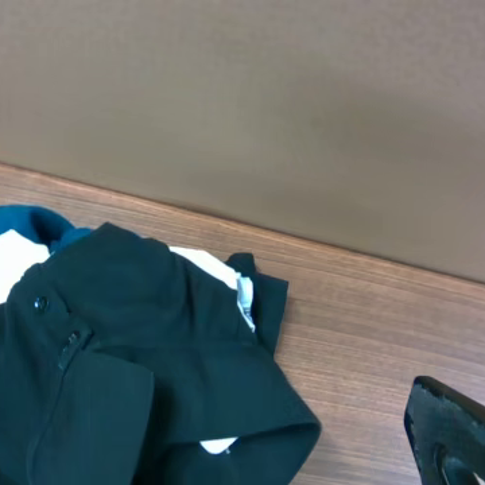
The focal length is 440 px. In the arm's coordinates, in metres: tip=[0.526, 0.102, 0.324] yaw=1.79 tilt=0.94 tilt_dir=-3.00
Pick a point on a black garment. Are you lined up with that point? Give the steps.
Black garment: at (116, 336)
Spot straight below the gripper: (162, 442)
Offset right in the image ≈ -0.033 m
Offset up in the image ≈ 0.064 m
Image right, in the arm's axes = (cos(yaw), sin(yaw)) = (cos(1.79), sin(1.79)) = (-0.217, 0.976)
Image up, in the arm's axes = (-sin(yaw), cos(yaw)) = (-0.976, -0.217)
Move = offset right × image right + offset up × image up = -0.033 × (-0.217, 0.976) + 0.064 × (-0.976, -0.217) = (-0.055, -0.046) m
New position = tip + move = (0.526, 0.102) + (-0.055, -0.046) = (0.471, 0.056) m
Length of the move = √((-0.055)² + (-0.046)²) = 0.072 m
Lined up (within 0.02 m)? 0.072 ≥ 0.02, so no
